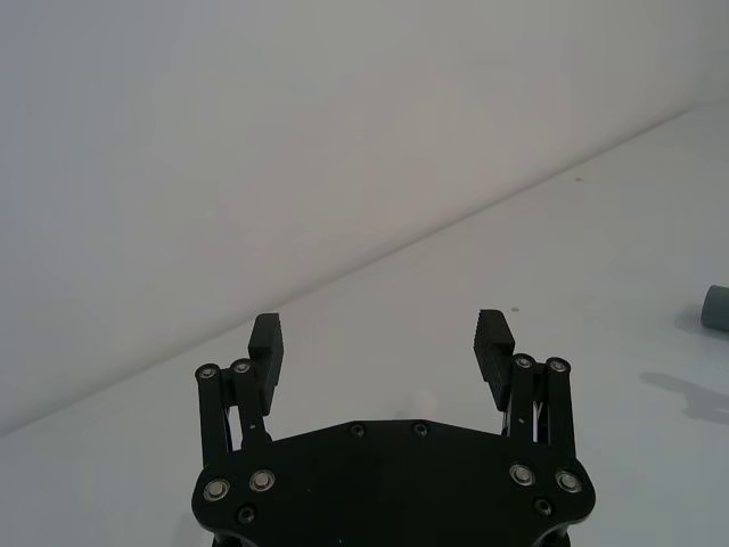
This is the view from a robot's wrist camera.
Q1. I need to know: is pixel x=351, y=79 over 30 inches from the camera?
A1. no

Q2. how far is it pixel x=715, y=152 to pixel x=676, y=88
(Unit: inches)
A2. 7.5 inches

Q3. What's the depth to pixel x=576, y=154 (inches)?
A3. 23.6 inches

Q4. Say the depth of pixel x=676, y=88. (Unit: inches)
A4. 25.7 inches

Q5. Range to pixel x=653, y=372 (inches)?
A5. 10.9 inches

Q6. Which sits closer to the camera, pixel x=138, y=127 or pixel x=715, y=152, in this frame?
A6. pixel x=138, y=127

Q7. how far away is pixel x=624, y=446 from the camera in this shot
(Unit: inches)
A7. 9.2 inches

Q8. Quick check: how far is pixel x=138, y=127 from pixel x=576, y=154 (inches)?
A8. 21.0 inches

